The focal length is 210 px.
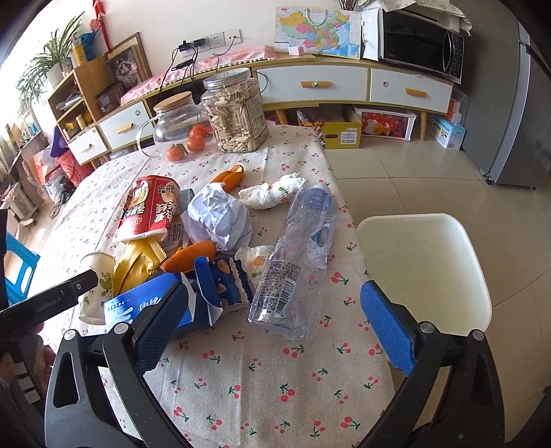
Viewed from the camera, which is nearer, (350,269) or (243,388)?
(243,388)

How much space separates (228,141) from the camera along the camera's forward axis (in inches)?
14.46

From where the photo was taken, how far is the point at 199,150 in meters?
0.40

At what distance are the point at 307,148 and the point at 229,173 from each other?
0.15m

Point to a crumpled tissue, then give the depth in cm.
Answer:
[271, 192], 25.6 cm

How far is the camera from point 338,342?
170mm

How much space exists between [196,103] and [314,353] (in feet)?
3.54

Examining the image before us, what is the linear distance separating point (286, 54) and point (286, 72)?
14.8 centimetres

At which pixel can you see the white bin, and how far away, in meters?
(423, 269), 0.382 meters

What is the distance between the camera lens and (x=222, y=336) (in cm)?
18.2

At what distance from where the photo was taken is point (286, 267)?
6.30 inches

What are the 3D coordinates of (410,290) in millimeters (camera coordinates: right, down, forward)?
(325, 159, 421)

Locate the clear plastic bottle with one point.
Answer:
[297, 258]

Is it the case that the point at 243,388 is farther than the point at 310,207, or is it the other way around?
the point at 310,207

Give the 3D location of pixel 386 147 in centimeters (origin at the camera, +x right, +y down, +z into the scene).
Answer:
(53.4, -37.2, 87.5)

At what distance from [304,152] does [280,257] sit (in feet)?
0.83

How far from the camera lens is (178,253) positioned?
17.6 centimetres

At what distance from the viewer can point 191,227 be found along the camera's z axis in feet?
0.74

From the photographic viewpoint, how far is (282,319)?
0.460 feet
